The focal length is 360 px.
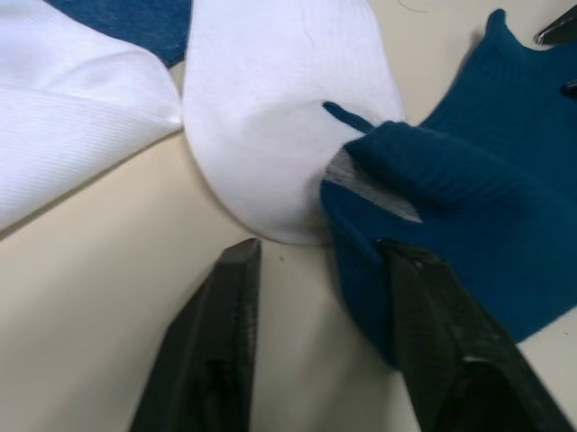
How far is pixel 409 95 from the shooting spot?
0.146 meters

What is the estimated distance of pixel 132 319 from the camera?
0.089 metres

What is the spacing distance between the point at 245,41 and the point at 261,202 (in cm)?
6.5

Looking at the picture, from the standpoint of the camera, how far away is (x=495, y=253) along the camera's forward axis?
0.323 feet

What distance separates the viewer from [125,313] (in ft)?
0.293

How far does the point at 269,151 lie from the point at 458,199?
55 mm

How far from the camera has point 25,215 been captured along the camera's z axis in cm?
9.1

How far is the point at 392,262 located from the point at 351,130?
0.148ft

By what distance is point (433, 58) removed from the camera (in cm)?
16.2

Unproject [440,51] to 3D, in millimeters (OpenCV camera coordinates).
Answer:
(73, -79, 167)

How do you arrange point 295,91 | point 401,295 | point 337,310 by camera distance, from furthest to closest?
point 295,91
point 337,310
point 401,295

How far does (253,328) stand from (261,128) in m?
0.062

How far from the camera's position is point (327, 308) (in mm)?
99

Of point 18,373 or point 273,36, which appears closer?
point 18,373

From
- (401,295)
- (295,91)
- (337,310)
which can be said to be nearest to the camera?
(401,295)

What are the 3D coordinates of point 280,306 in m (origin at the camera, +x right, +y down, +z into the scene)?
(-0.002, 0.025, 0.097)

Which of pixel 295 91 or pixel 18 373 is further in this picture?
pixel 295 91

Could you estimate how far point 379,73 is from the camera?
0.143 meters

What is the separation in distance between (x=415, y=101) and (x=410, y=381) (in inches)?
4.47

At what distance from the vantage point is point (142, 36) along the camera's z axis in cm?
12.2

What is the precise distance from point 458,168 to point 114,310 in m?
0.094

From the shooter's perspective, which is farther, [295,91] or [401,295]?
[295,91]

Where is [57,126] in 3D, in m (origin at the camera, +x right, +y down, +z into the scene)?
(-0.061, -0.024, 0.093)
